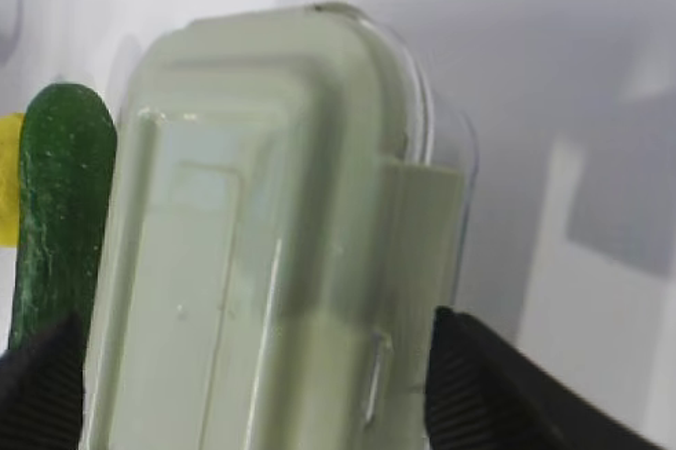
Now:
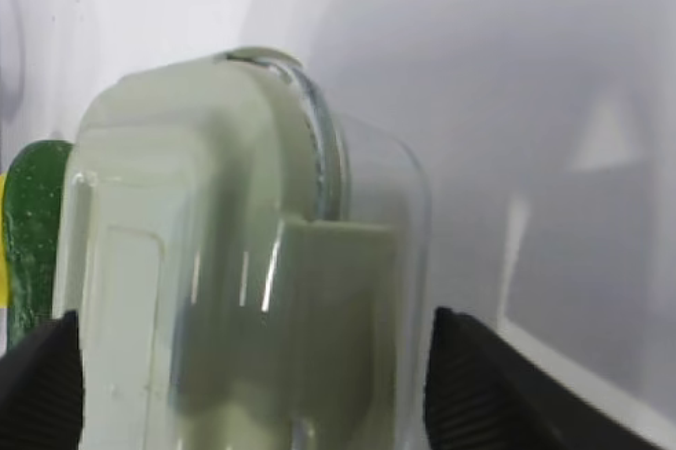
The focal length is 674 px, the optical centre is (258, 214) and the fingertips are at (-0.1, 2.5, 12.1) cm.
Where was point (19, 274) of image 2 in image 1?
[35, 212]
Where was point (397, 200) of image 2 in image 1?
[453, 151]
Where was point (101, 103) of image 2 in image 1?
[164, 46]
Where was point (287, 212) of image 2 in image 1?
[383, 153]
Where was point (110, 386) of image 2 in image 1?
[177, 306]
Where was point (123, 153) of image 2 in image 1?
[200, 93]
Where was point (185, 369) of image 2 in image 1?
[268, 290]
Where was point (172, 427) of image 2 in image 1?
[251, 342]
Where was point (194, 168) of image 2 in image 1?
[290, 109]
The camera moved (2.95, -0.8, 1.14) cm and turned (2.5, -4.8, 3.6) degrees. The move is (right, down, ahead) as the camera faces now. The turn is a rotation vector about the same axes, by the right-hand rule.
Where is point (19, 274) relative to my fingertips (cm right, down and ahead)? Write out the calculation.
Match in image 1: (35, 212)
Lens distortion: small
Without the rotation = (35, 212) rotated by (-2.5, 4.8, -3.6) degrees = (97, 253)
Shift in x = 97 - 19 = 78 px
Pixels from centre = 97 - 258 = -161 px
Depth = (focal length × move right - pixels from centre × move ahead) / shift = (674 × 2.95 - (-161) × 1.14) / 78 = (1988.3 - (-183.54)) / 78 = 2171.84 / 78 = 27.8 cm
Right of the camera = (x - centre x) × depth / focal length = (19 - 258) × 27.8 / 674 = -9.9 cm
Down from the camera = (y - centre y) × depth / focal length = (274 - 214) × 27.8 / 674 = 2.5 cm
Offset = (right, down, depth) - fingertips = (-9.9, 2.5, 27.8) - (-0.1, 2.5, 12.1) = (-9.8, 0.0, 15.7) cm
Between the fingers? no
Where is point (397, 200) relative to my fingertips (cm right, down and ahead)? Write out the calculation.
Match in image 1: (453, 151)
Lens distortion: small
Without the rotation = (453, 151) rotated by (-2.5, 4.8, -3.6) degrees = (511, 165)
Shift in x = 511 - 397 = 114 px
Pixels from centre = 511 - 258 = 253 px
Depth = (focal length × move right - pixels from centre × move ahead) / shift = (674 × 2.95 - 253 × 1.14) / 114 = (1988.3 - 288.42) / 114 = 1699.88 / 114 = 14.9 cm
Right of the camera = (x - centre x) × depth / focal length = (397 - 258) × 14.9 / 674 = 3.1 cm
Down from the camera = (y - centre y) × depth / focal length = (200 - 214) × 14.9 / 674 = -0.3 cm
Offset = (right, down, depth) - fingertips = (3.1, -0.3, 14.9) - (-0.1, 2.5, 12.1) = (3.2, -2.8, 2.8) cm
Between the fingers? no
